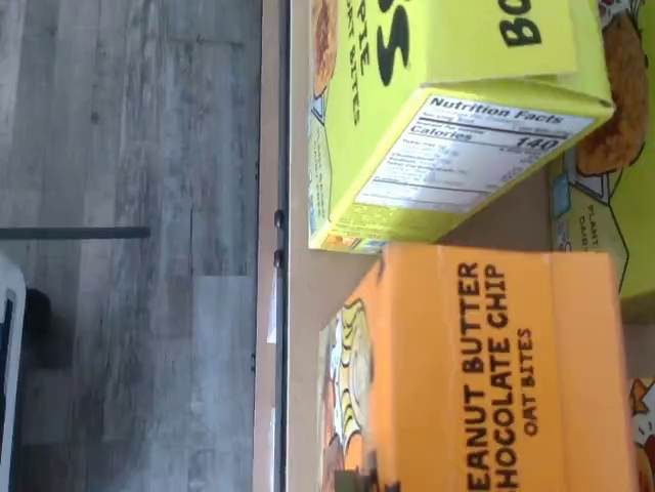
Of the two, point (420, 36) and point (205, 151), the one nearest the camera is point (420, 36).
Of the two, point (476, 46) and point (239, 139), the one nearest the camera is point (476, 46).
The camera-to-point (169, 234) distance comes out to 100.9 centimetres.
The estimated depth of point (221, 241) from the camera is 101.9 centimetres.
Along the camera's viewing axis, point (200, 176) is 104.1 centimetres out.
